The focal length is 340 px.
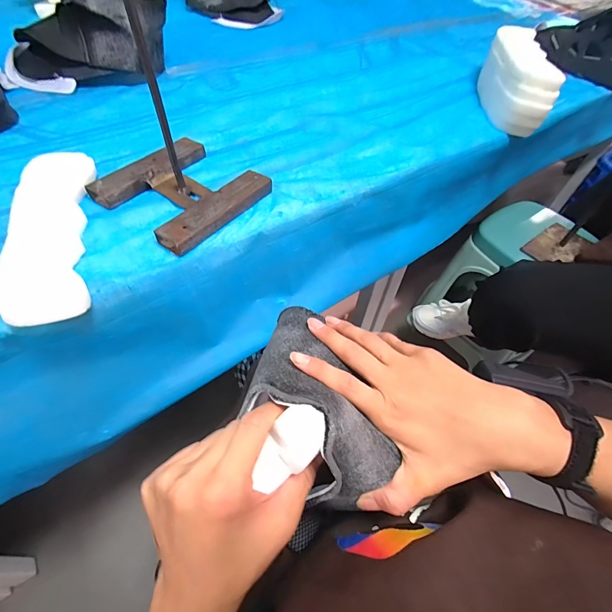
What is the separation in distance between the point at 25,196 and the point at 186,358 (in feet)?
0.859

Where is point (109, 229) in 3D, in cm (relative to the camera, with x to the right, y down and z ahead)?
(-23.2, -9.0, 40.9)

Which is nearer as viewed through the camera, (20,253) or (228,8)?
(20,253)

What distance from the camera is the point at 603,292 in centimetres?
65.8

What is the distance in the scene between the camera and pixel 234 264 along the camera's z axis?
426 mm

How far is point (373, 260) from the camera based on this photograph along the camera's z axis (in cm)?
61.2

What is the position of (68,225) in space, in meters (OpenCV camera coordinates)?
(-0.274, -0.092, 0.398)

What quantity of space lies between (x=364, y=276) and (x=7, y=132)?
0.598 meters

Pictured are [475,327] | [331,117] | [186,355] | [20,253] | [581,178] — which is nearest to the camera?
[20,253]

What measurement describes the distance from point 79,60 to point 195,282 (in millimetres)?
506

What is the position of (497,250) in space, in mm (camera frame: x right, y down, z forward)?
(496, -144, 895)

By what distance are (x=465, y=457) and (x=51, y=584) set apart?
1056 mm

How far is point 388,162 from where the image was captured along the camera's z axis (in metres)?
0.530

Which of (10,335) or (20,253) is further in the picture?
(20,253)

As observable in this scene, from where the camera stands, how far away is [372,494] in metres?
0.242

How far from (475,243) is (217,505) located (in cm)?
95.3

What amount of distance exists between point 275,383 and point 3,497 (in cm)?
39.3

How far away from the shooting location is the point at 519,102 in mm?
577

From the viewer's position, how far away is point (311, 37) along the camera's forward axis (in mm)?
856

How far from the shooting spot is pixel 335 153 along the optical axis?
1.759 feet

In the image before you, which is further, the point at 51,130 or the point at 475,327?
the point at 475,327

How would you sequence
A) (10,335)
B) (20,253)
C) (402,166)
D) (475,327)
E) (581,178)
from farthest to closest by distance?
(581,178) → (475,327) → (402,166) → (20,253) → (10,335)

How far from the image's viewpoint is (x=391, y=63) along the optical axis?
778 mm
